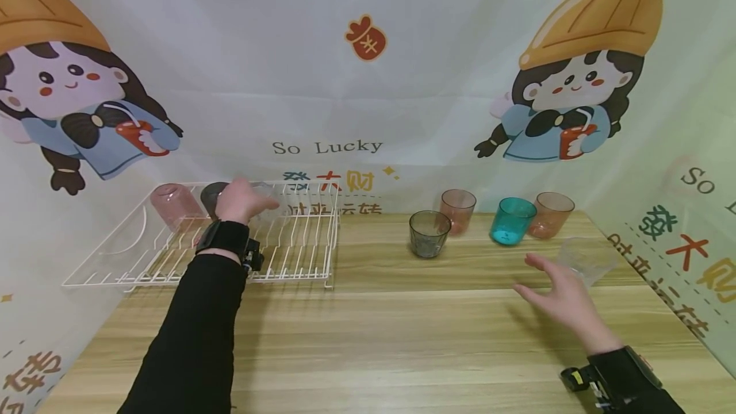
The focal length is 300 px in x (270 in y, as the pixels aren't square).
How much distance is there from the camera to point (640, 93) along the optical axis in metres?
0.529

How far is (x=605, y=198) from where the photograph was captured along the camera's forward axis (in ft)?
2.170

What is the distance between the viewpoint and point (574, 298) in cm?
41.4

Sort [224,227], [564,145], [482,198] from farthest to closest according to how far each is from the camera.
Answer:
[482,198] > [564,145] > [224,227]

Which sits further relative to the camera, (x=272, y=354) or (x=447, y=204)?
(x=447, y=204)

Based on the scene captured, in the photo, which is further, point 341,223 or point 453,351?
point 341,223

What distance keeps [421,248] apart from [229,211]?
36.4 cm

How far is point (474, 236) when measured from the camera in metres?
0.677

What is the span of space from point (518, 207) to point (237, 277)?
21.62 inches

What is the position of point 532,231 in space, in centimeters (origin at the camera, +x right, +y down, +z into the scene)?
(37.1, 6.7, 70.8)

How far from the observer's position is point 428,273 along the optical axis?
597mm

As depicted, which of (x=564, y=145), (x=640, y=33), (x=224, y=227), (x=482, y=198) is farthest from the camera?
(x=482, y=198)

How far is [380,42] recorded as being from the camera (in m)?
0.438

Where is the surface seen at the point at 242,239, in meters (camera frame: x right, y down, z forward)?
(-0.189, 0.053, 0.416)

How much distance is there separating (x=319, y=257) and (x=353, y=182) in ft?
0.652

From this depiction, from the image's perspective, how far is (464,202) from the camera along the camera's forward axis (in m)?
0.672

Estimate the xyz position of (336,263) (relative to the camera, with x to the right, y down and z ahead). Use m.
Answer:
(-0.084, 0.135, 0.621)

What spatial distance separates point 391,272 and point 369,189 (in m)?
0.215

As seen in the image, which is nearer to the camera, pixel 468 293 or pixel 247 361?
pixel 247 361

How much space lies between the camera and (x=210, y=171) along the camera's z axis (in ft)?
2.156

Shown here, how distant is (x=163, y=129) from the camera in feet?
1.863

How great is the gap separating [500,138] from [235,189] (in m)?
0.492

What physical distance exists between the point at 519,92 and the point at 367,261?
0.449 m
